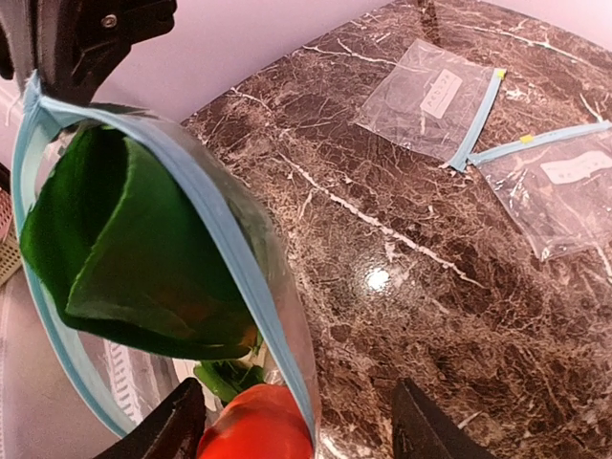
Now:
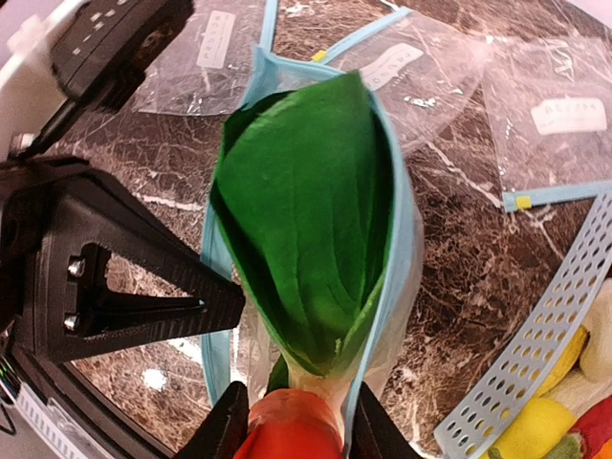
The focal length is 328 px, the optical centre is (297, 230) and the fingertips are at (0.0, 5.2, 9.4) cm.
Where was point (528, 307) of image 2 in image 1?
out of view
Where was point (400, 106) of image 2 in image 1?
[583, 206]
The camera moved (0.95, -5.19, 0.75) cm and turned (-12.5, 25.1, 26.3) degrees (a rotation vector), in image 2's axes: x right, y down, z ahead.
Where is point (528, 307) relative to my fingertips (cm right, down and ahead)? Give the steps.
Match in image 1: out of view, so can't triangulate
Estimated depth ≈ 22.0 cm
Right of the camera ≈ 19.2 cm
Down from the camera ≈ 6.4 cm
Offset = (right, down, depth) − fingertips = (19.2, 6.4, 22.0) − (0.0, 5.2, 9.4) = (19.2, 1.2, 12.6) cm
Between the fingers? no
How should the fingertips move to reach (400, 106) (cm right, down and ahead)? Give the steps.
Match in image 1: (583, 206)
Lens distortion: too large to triangulate
Estimated depth ≈ 27.1 cm
Right of the camera ≈ 9.3 cm
Down from the camera ≈ -11.1 cm
Offset = (right, down, depth) − fingertips = (9.3, -11.1, 27.1) − (0.0, 5.2, 9.4) = (9.3, -16.3, 17.7) cm
Between the fingers? no
